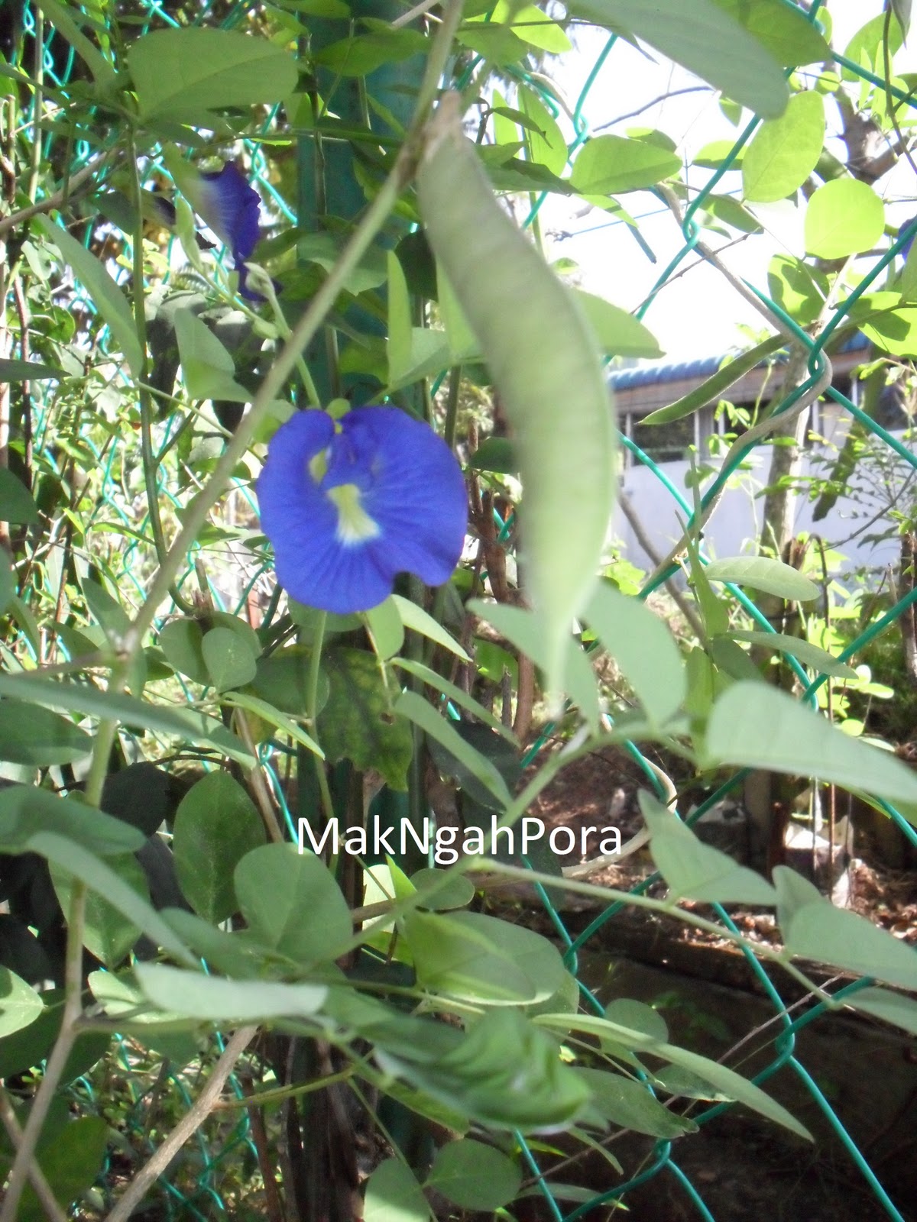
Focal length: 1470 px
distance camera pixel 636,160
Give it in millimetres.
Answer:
about 387 millimetres
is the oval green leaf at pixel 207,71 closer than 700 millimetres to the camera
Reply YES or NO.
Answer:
YES
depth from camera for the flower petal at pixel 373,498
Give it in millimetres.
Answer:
about 340 millimetres
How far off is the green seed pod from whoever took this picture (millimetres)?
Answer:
about 209 millimetres
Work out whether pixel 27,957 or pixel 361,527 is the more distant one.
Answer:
pixel 27,957
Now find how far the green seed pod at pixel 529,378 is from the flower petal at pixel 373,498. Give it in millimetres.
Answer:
about 135 millimetres
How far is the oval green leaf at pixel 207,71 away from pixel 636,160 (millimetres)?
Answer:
about 121 millimetres
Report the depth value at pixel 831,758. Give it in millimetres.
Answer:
about 225 millimetres
